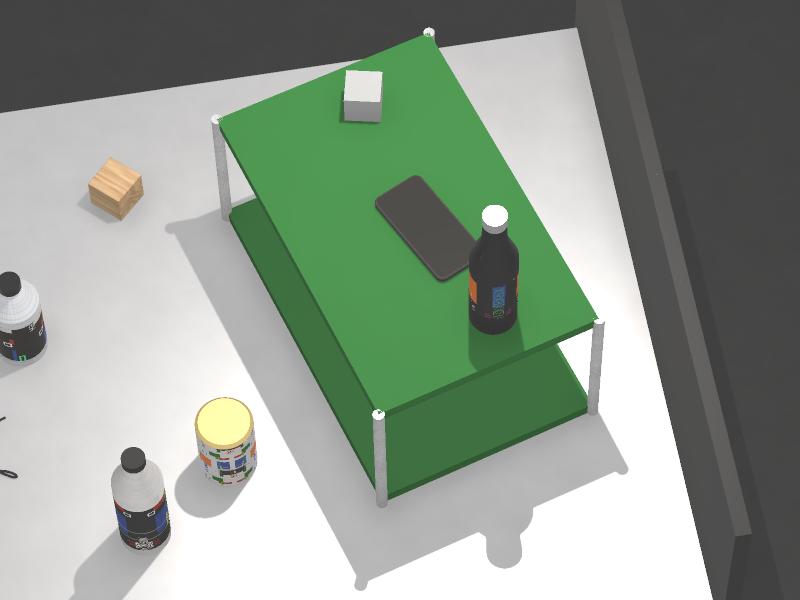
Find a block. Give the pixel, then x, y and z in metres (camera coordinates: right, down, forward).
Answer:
(363, 96), at (-0.046, -0.257, 4.386)

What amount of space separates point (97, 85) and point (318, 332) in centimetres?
129.3

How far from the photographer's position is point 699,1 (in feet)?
18.896

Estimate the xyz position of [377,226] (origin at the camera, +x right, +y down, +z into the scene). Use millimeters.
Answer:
(-28, -92, 4343)

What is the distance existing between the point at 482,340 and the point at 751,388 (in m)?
1.221

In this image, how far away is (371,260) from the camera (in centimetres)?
431.8

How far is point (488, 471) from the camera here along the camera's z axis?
14.557ft

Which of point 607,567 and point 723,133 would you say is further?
point 723,133

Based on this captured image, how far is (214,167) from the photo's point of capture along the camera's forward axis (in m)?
4.672

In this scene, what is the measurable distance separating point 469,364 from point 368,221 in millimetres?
240

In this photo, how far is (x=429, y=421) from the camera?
4.455 metres

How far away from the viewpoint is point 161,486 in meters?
4.271

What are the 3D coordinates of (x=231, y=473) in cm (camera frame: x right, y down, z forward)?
(-21.3, 21.9, 439.6)

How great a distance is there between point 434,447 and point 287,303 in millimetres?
287

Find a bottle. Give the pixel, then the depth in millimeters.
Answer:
(140, 503), 4260 millimeters

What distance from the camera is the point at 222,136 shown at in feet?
14.609

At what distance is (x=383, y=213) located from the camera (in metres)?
4.344
